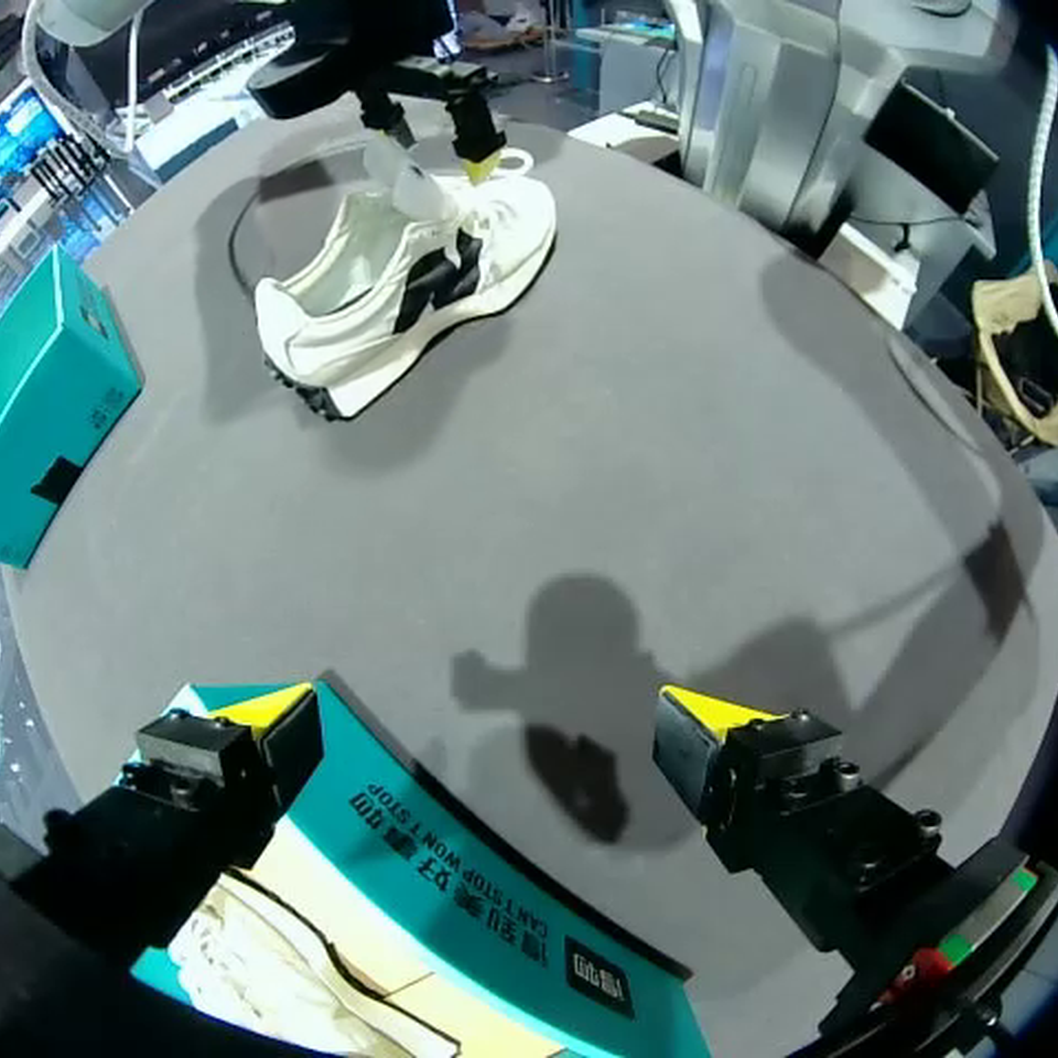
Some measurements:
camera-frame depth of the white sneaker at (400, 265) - 10.9 inches
